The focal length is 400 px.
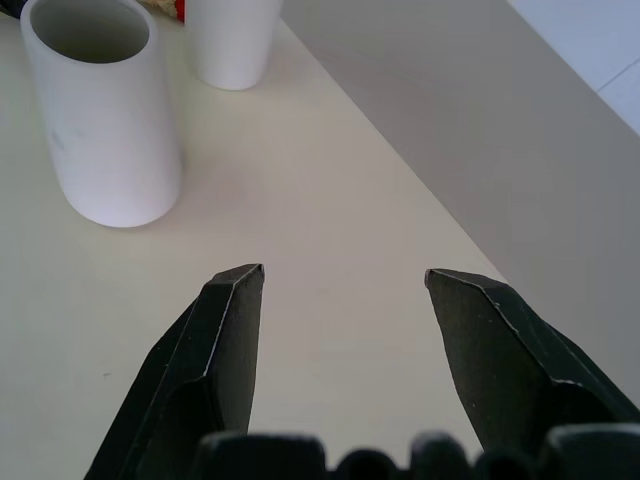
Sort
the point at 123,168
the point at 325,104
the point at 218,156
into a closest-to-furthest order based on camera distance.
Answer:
1. the point at 123,168
2. the point at 218,156
3. the point at 325,104

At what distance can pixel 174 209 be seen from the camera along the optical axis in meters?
0.311

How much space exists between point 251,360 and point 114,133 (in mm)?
183

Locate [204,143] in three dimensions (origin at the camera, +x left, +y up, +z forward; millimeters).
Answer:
(97, 84, 345)

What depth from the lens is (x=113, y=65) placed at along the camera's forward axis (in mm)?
180

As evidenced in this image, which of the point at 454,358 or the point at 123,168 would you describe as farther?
the point at 123,168

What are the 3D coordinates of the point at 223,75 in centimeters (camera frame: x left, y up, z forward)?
(8.5, 15.2, 36.5)

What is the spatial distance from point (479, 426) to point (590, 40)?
68.4cm

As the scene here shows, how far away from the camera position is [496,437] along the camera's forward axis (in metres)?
0.072

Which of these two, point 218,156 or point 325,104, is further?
point 325,104

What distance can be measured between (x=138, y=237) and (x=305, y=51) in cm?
28.3

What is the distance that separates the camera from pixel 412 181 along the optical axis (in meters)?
0.419

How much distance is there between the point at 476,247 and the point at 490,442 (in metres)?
0.365

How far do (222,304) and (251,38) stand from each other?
0.323 m

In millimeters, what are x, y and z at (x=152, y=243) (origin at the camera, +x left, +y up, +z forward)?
(122, -3, 294)

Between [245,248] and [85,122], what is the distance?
5.79 inches

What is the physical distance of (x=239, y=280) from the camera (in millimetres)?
79

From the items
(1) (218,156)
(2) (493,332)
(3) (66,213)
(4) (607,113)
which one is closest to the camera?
(2) (493,332)

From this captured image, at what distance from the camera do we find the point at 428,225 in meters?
0.401

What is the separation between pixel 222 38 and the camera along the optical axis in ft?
1.090

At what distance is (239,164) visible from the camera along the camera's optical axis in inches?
13.75

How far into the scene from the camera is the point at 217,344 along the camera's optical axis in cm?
6.5
